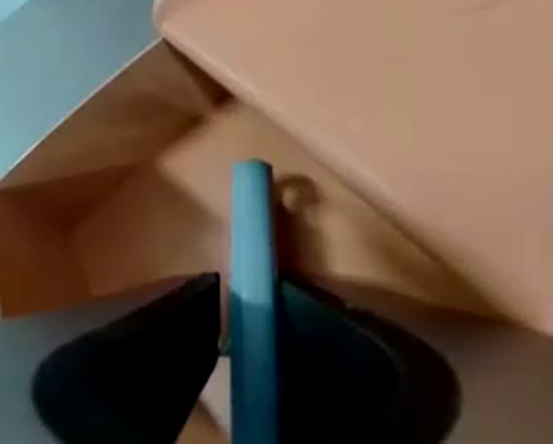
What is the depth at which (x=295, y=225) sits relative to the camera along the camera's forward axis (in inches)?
5.11

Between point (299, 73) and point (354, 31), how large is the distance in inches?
0.91

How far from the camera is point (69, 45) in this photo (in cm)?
26.9

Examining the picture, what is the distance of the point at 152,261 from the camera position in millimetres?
139

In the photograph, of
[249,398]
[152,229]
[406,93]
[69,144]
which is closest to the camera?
[406,93]

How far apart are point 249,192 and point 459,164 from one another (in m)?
0.07

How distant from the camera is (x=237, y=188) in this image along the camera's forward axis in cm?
10.8

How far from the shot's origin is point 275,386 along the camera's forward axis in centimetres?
9.8

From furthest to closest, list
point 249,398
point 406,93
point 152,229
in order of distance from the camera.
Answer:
point 152,229
point 249,398
point 406,93

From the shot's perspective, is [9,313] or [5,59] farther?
[5,59]

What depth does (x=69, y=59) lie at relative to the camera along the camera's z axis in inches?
10.02

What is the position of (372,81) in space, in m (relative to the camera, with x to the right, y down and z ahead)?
(0.026, -0.035, 0.071)

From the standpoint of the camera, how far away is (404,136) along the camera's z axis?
0.07m

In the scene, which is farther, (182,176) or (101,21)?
(101,21)

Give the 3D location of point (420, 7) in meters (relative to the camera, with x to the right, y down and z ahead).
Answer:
(0.048, -0.064, 0.075)

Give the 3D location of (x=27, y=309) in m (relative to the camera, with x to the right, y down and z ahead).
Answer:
(-0.088, 0.038, 0.094)

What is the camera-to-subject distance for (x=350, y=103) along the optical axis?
0.231 feet

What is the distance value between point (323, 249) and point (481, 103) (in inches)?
3.08

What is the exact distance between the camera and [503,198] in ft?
0.18

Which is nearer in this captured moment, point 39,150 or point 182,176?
point 39,150

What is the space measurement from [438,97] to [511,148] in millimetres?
20

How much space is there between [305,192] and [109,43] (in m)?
0.27

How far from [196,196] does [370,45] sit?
0.340 ft
